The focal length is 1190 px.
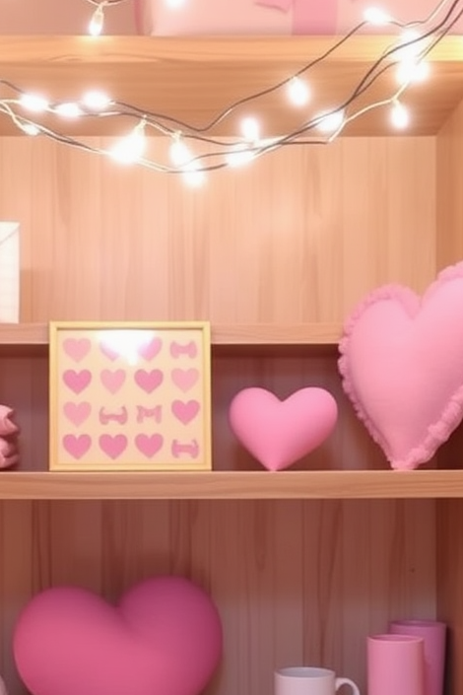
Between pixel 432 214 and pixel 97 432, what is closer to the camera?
pixel 97 432

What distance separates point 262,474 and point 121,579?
0.41 meters

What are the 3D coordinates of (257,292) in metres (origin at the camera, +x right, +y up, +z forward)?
(0.04, 0.09, 2.00)

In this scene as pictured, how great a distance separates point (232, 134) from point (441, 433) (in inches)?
24.6

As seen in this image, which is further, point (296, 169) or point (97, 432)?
point (296, 169)

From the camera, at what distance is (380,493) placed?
1655 millimetres

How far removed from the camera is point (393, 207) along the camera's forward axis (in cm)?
203

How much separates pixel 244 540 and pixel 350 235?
53cm

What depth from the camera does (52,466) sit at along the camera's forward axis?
5.49 feet

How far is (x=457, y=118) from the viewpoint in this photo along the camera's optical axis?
6.30ft

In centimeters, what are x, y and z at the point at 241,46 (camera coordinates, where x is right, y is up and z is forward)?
(1, 42, 173)

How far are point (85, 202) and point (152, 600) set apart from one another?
67 cm

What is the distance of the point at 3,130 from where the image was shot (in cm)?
196

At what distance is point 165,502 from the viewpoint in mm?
1951

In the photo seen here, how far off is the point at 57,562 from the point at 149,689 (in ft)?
1.06

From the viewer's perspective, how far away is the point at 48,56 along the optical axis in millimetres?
1707

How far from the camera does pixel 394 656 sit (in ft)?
5.66

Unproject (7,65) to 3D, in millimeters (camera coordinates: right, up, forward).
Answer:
(-319, 398, 1717)

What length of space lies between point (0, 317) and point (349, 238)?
0.63 metres

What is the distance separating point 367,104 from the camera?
189 cm
